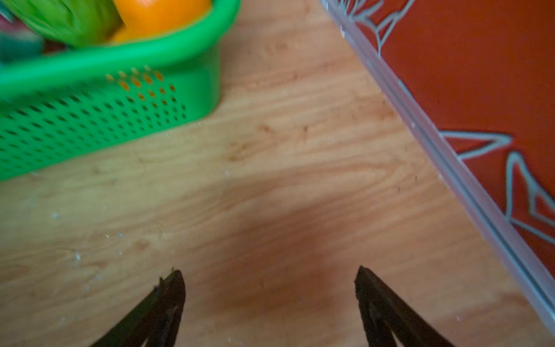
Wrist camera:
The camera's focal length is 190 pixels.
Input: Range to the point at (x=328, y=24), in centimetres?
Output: ~28.8 cm
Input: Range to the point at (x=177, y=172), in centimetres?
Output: ~17.8 cm
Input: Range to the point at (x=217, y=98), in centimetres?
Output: ~19.6 cm
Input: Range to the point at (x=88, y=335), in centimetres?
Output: ~12.8 cm
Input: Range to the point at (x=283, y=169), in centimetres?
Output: ~18.1 cm
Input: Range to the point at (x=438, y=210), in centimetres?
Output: ~17.1 cm
